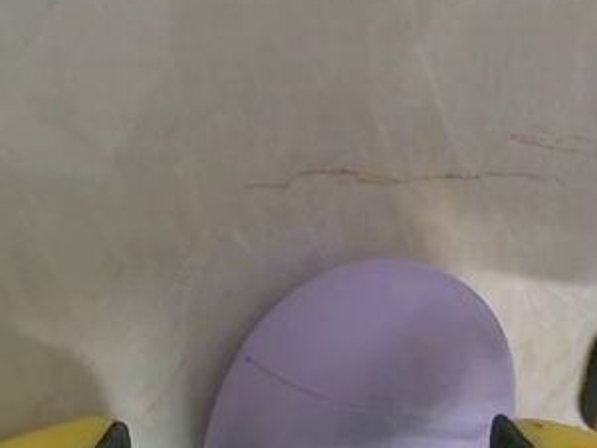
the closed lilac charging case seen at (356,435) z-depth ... 97 millimeters
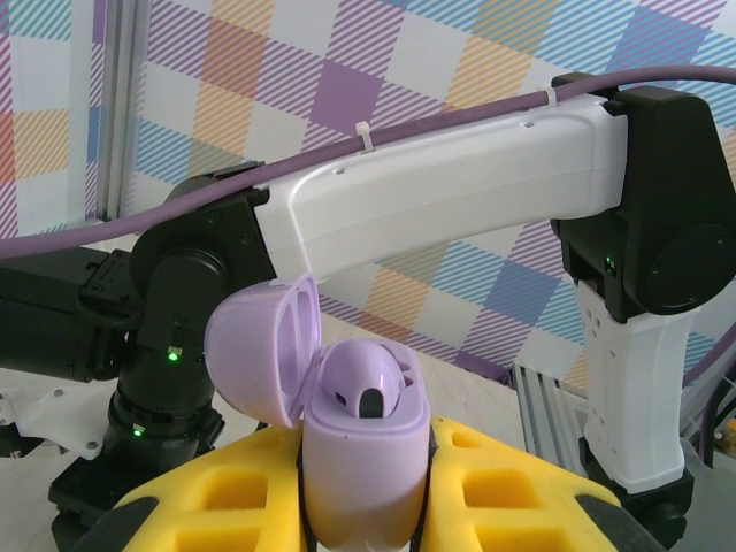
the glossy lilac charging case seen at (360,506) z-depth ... 65 millimeters
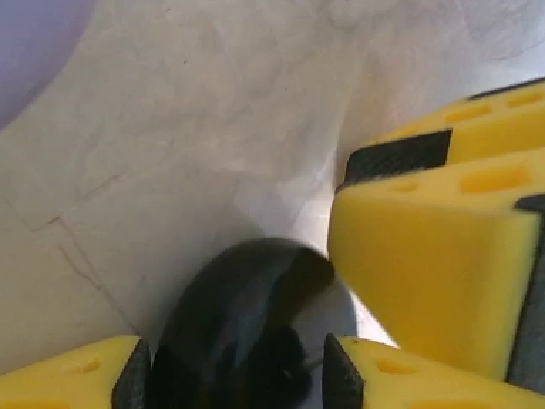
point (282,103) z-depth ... 104 millimeters
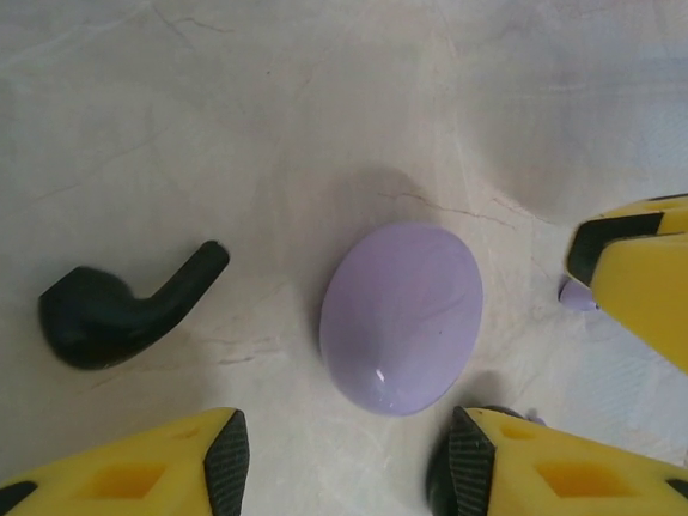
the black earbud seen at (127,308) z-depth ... 75 millimeters
